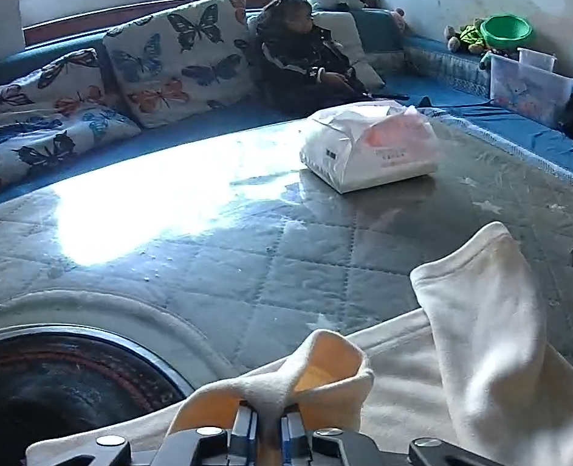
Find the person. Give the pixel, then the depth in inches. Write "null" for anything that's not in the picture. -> column 302, row 51, 70.0 in
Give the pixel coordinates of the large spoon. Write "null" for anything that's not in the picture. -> null
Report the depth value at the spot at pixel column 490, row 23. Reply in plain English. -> The estimated depth of the spot at pixel column 490, row 23 from the camera is 73.8 in.
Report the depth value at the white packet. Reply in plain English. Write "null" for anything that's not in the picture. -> By my estimate, the white packet is 16.0 in from the camera.
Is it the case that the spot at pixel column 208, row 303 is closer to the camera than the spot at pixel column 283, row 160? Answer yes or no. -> Yes.
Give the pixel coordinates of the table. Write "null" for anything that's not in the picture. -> column 205, row 252
